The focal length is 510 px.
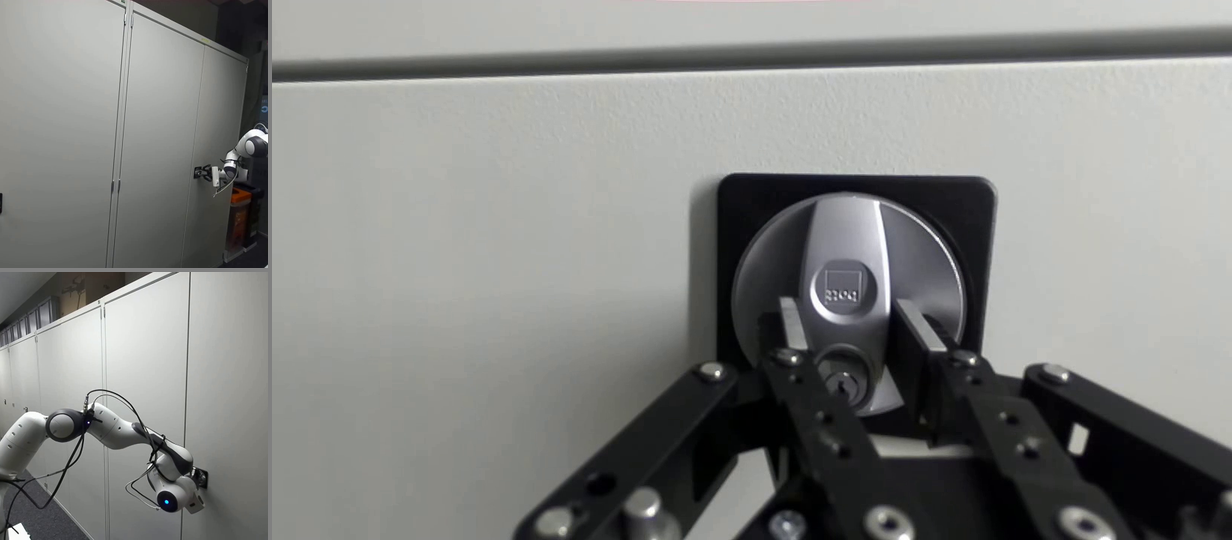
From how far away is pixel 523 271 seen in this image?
196 mm

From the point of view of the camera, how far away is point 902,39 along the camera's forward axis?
0.524 ft

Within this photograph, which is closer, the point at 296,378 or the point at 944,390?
the point at 944,390

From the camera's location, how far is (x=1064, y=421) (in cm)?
11.2

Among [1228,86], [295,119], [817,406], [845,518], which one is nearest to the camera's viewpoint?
[845,518]

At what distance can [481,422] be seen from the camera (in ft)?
0.691

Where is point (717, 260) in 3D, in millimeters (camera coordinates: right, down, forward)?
(-9, -3, 179)

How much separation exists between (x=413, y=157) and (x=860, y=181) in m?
0.167

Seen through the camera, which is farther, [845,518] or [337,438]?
[337,438]

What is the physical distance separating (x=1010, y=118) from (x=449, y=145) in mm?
195

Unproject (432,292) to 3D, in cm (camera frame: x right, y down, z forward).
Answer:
(-12.4, 0.9, 20.4)

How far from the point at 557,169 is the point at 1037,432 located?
16.7 centimetres

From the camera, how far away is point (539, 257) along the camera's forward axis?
194 mm

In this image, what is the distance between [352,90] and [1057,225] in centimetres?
25.4

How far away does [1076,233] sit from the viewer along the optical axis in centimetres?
16.0

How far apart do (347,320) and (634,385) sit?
12.6 centimetres

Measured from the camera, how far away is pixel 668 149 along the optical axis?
0.179 meters

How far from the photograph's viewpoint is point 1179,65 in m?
0.147

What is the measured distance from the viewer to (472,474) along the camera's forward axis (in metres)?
0.216

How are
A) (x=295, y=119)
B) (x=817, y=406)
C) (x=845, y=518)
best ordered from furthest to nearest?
1. (x=295, y=119)
2. (x=817, y=406)
3. (x=845, y=518)

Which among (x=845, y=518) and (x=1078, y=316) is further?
(x=1078, y=316)

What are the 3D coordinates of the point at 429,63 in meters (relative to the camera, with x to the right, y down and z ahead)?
(-0.116, -0.076, 0.190)

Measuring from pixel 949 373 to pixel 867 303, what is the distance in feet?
0.150
